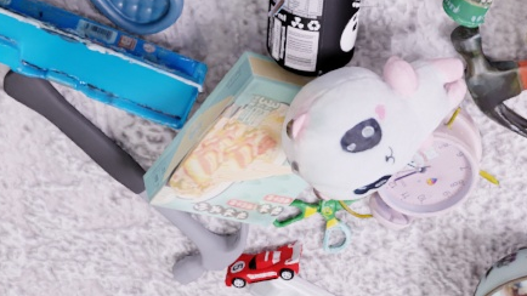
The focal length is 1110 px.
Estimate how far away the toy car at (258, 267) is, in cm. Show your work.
Opposite edges: (225, 275), (299, 259)
Actual size across the view: about 8.2 cm
Size in the image = sqrt((299 - 225)^2 + (275 - 259)^2) = 76 px
Depth = focal length * actual size / size in the image = 1110 * 8.2 / 76 = 119.8 cm
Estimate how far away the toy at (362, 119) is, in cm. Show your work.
Opposite edges: (318, 195), (456, 58)
Actual size across the view: about 17.5 cm
Size in the image = sqrt((456 - 318)^2 + (195 - 58)^2) = 194 px
Depth = focal length * actual size / size in the image = 1110 * 17.5 / 194 = 100.1 cm
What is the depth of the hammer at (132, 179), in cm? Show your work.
Opposite edges: (2, 84), (237, 256)
Actual size across the view: about 29.9 cm
Size in the image = sqrt((237 - 2)^2 + (256 - 84)^2) = 291 px
Depth = focal length * actual size / size in the image = 1110 * 29.9 / 291 = 114.1 cm
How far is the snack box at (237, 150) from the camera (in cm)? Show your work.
Opposite edges: (251, 51), (251, 225)
Actual size across the view: about 16.9 cm
Size in the image = 225 - 51 = 174 px
Depth = focal length * actual size / size in the image = 1110 * 16.9 / 174 = 107.8 cm
